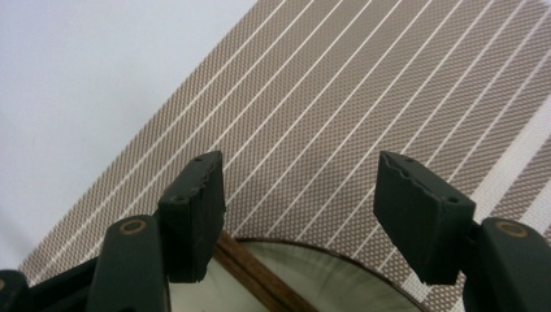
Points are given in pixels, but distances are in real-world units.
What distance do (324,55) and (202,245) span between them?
119 mm

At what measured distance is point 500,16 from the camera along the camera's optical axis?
0.148m

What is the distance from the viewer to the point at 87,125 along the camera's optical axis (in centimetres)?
15.7

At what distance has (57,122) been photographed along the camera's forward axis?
0.159 metres

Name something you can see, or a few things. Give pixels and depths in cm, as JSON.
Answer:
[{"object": "brown chopstick", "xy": [256, 277], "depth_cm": 9.1}]

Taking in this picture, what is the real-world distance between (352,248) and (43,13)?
0.738ft

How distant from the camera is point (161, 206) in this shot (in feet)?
0.226

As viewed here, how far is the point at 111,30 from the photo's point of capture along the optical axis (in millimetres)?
165

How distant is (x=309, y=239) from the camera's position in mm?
139

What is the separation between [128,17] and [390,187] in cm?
17.3

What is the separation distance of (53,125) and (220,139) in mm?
98

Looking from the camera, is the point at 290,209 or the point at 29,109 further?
the point at 29,109

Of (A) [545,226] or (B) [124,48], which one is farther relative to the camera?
(B) [124,48]

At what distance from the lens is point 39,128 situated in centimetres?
16.0

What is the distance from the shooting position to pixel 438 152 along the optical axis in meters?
0.140

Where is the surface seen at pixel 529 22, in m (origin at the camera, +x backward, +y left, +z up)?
(-0.146, -0.133, 0.069)

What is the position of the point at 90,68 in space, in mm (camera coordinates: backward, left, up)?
(-163, 107, 51)
